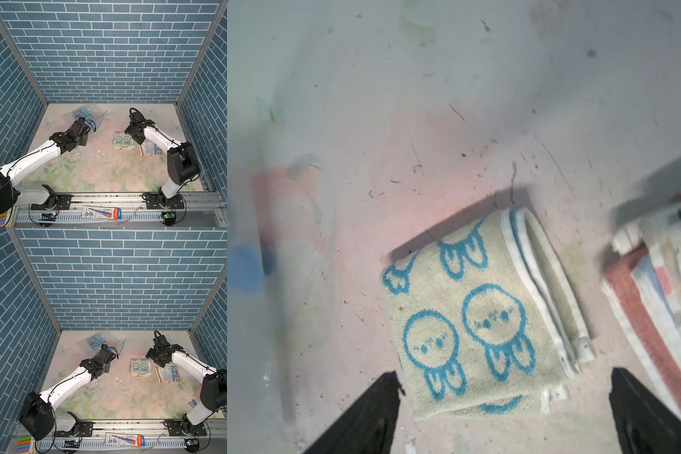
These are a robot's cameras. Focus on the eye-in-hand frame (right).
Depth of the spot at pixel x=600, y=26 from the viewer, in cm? The spot at pixel x=600, y=26 sits about 15 cm away.
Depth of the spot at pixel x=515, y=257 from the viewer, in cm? The spot at pixel x=515, y=257 sits about 17 cm away.
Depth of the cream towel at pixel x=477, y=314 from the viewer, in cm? The cream towel at pixel x=477, y=314 sits about 19 cm away.
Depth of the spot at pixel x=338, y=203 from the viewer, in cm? The spot at pixel x=338, y=203 sits about 28 cm away.
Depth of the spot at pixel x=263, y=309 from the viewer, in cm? The spot at pixel x=263, y=309 sits about 37 cm away.
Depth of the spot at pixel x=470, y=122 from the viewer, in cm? The spot at pixel x=470, y=122 sits about 20 cm away.
